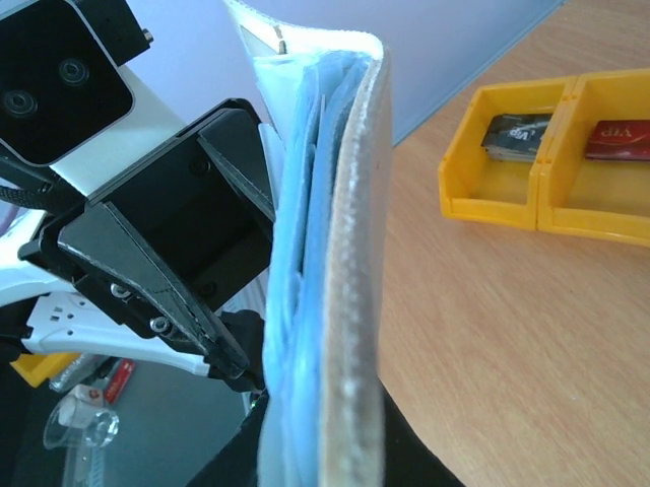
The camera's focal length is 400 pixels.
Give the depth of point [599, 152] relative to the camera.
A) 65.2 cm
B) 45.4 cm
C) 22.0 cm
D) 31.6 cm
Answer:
B
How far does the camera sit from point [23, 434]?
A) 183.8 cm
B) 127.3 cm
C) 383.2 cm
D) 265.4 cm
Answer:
D
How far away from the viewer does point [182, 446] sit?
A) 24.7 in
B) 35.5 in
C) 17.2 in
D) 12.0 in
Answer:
A
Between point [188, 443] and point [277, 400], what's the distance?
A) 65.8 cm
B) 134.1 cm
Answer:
A
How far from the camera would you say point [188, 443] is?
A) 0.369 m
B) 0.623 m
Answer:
B
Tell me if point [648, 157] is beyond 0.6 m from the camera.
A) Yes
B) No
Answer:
B
